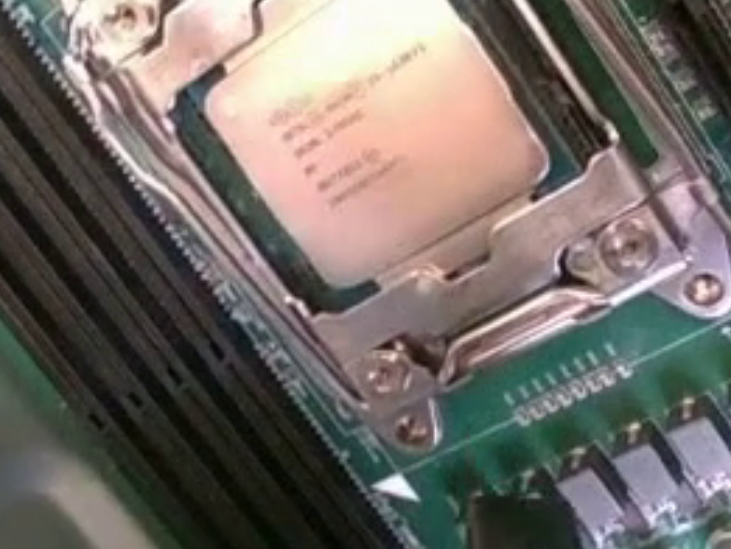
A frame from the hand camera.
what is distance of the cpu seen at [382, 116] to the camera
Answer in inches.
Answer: Estimated at 6.4 inches.
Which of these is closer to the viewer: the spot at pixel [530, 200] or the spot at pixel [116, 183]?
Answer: The spot at pixel [530, 200], by the look of it.
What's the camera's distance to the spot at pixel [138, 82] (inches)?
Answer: Roughly 6.8 inches from the viewpoint.
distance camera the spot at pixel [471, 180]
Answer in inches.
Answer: The spot at pixel [471, 180] sits about 6.4 inches away.
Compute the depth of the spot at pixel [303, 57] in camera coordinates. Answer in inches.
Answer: 6.4 inches.
